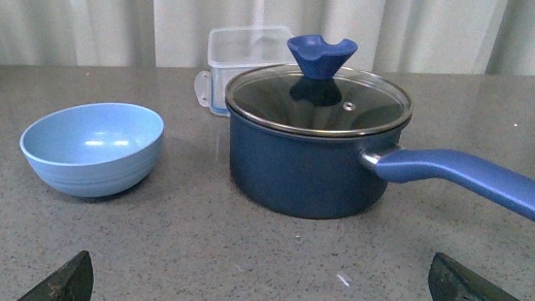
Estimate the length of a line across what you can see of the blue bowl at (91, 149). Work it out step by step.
True size ≈ 12.3 cm
Opposite edges: (22, 149), (160, 149)
Size in the image = 160 − 22 = 138 px
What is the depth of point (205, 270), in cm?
31.5
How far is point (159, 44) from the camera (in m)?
0.74
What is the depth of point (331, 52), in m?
0.35
